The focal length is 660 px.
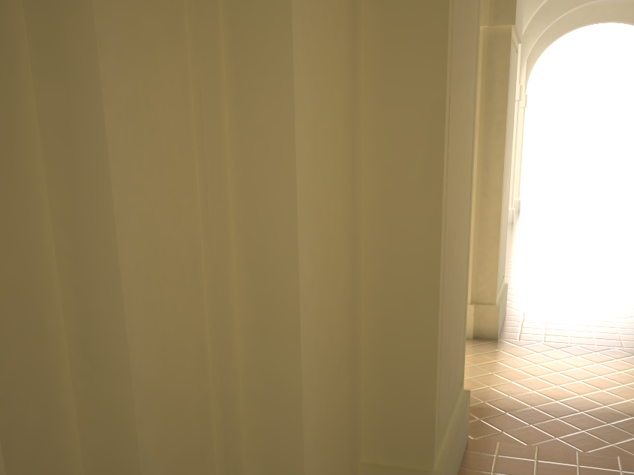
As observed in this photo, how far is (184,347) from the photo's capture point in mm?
2597

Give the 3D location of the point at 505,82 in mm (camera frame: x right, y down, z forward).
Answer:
(2119, -1717, 7678)

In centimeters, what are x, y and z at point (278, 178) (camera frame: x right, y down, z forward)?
(-16, -24, 281)

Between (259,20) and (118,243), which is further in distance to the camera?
(259,20)

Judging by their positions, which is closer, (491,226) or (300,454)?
(300,454)

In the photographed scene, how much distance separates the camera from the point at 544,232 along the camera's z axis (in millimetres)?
18081

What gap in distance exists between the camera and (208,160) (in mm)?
2700

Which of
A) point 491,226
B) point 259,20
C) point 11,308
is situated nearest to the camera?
point 11,308

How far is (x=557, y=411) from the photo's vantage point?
569 cm

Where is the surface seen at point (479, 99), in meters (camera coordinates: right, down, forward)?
(1.84, -1.54, 7.69)

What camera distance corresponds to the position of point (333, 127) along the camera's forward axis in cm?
322

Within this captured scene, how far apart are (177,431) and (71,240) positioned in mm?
848

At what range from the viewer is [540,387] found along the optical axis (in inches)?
248

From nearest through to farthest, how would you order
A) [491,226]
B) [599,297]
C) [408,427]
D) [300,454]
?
1. [300,454]
2. [408,427]
3. [491,226]
4. [599,297]

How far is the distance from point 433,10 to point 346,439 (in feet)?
7.56

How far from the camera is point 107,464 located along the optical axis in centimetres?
236

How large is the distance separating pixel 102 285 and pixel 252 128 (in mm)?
950

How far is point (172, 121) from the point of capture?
2521 mm

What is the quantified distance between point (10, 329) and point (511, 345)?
260 inches

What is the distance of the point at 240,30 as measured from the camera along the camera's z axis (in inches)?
109

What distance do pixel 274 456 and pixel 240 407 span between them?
0.28m

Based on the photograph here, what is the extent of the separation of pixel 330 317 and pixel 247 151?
0.94 m
